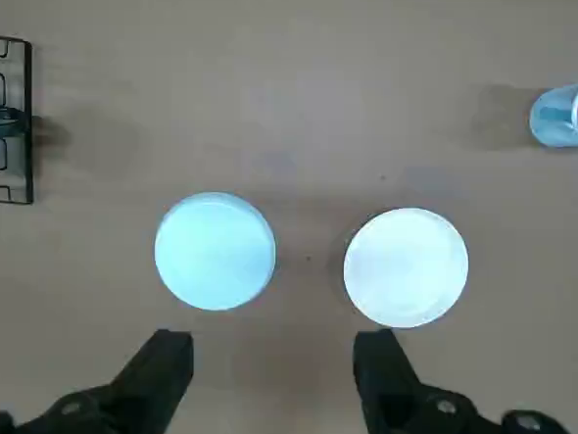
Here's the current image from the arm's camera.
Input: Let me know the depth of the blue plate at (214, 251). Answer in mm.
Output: Looks like 541 mm.
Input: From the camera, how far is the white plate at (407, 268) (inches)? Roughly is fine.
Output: Around 22 in.
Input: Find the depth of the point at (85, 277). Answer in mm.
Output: 584 mm.
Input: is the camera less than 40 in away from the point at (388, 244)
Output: Yes.
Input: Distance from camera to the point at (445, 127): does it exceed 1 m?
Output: No.
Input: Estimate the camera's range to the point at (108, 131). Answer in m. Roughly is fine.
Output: Its depth is about 0.55 m.
